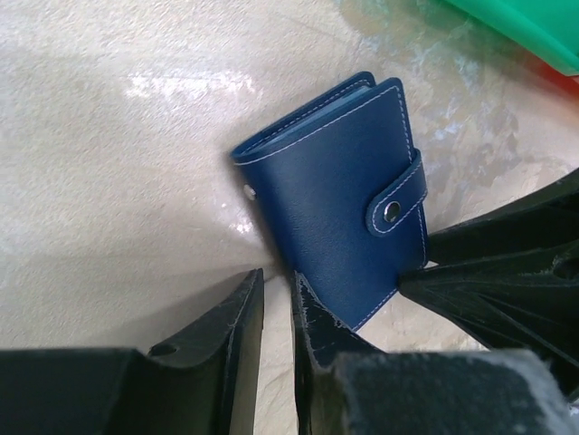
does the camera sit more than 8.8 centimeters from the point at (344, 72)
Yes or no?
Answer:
yes
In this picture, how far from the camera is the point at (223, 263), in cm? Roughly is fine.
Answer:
Around 14 centimeters.
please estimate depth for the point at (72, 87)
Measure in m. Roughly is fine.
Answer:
It's roughly 0.10 meters from the lens.
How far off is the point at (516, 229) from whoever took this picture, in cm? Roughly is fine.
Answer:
16 centimeters.
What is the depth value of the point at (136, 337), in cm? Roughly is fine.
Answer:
Depth: 13 centimeters.
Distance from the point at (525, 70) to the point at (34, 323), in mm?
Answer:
Just about 280 millimeters.
